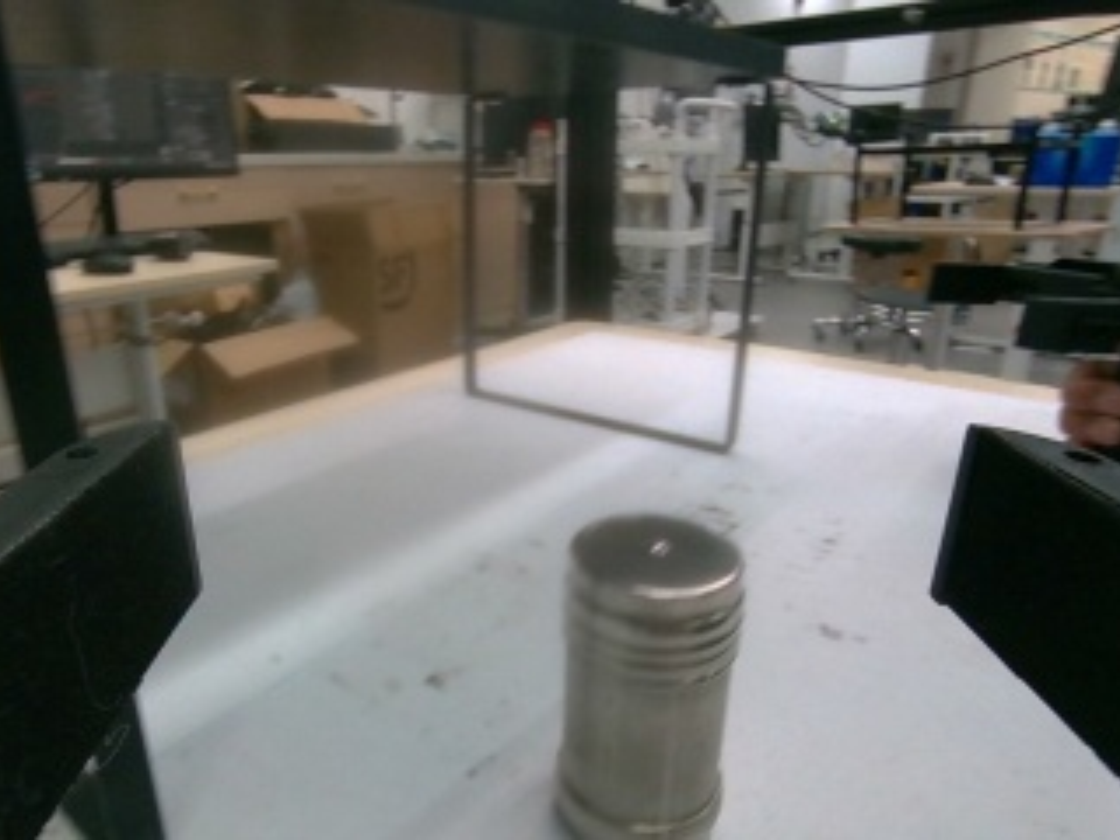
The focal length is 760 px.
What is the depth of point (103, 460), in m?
0.075
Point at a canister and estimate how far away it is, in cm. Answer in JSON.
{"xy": [649, 673], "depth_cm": 16.4}
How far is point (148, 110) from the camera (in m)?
1.601
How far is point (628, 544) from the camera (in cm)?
17.6
